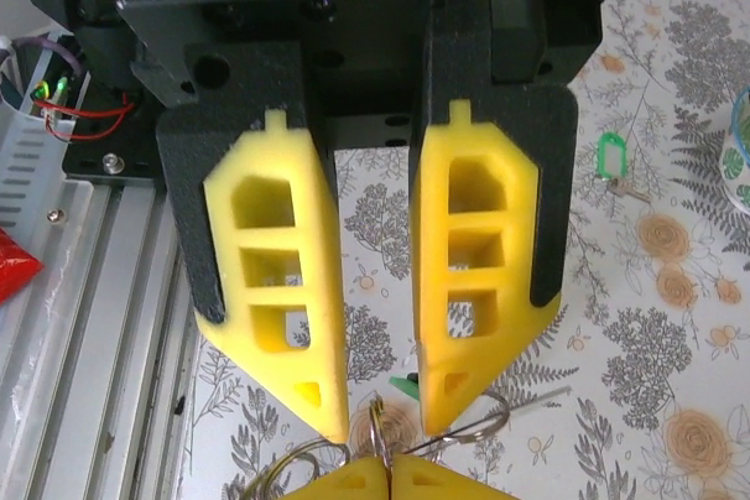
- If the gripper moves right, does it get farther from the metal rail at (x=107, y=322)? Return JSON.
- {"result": true}
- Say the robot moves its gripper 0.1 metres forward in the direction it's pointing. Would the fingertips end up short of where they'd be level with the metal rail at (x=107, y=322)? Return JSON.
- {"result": true}
